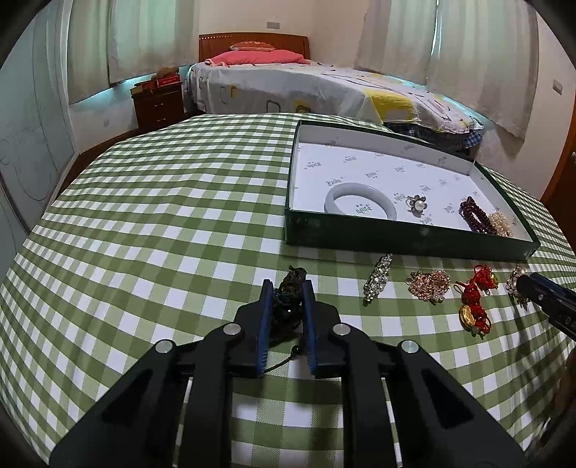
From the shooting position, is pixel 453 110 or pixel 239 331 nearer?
pixel 239 331

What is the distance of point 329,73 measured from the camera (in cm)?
75.6

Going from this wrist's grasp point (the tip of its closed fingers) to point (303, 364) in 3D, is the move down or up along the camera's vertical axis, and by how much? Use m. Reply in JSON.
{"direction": "down", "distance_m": 0.038}

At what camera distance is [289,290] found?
0.116 m

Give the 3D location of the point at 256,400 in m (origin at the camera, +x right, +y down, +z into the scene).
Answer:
(-0.016, 0.087, 0.090)

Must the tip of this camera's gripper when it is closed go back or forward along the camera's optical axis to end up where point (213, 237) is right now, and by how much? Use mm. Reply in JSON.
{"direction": "forward", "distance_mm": 38}

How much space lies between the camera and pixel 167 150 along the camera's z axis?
0.288m

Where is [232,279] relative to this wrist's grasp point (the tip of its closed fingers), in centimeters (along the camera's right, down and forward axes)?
(-3.7, -0.3, 1.2)

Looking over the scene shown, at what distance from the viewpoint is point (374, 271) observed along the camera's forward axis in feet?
0.480

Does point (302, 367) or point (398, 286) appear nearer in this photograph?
point (302, 367)

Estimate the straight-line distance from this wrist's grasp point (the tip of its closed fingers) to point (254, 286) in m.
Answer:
0.024

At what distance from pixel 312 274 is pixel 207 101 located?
1595 mm

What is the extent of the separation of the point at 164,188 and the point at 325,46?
106.76 inches

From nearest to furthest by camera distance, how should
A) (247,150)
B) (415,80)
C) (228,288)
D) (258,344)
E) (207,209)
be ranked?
(258,344) → (228,288) → (207,209) → (247,150) → (415,80)

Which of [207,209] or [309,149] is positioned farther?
[309,149]

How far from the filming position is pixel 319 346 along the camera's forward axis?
68 millimetres

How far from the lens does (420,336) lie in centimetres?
11.5

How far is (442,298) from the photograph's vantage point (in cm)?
13.2

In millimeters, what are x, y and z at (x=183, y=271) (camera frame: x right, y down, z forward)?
(-75, 28, 144)

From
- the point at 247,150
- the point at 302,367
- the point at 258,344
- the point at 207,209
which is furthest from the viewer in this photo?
the point at 247,150

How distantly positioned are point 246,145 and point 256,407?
0.297 m

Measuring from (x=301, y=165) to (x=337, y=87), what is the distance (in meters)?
0.396

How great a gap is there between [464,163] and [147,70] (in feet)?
7.716

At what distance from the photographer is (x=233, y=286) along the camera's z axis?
0.140m

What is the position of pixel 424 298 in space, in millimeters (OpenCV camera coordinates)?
(99, 48, 134)

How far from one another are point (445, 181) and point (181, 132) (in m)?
0.449

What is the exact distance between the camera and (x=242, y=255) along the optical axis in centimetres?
15.8
